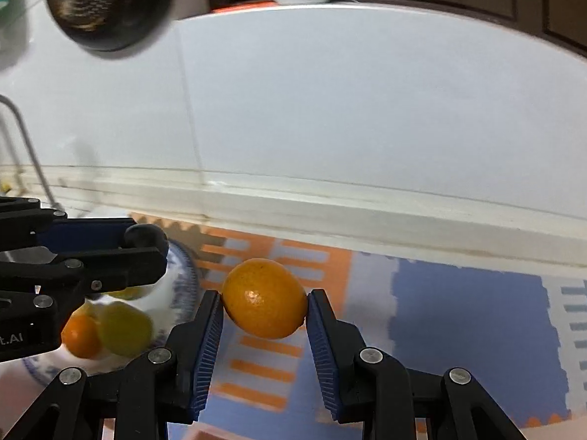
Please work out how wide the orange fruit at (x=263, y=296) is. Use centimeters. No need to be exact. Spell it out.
Three centimetres

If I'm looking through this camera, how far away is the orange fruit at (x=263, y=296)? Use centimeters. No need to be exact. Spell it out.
Eleven centimetres

